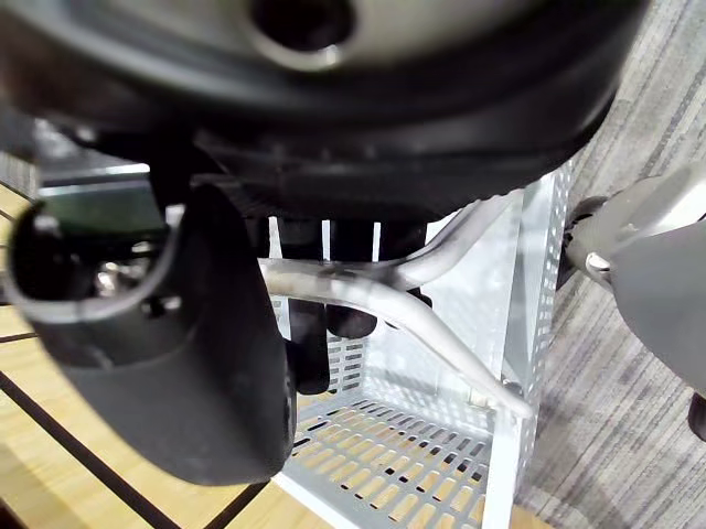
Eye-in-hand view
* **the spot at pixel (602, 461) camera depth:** 61.8 centimetres
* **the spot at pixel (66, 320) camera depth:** 4.3 centimetres
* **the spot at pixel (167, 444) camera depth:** 6.2 centimetres
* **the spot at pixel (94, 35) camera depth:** 3.6 centimetres
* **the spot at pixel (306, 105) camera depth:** 4.3 centimetres
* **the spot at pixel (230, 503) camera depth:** 35.0 centimetres
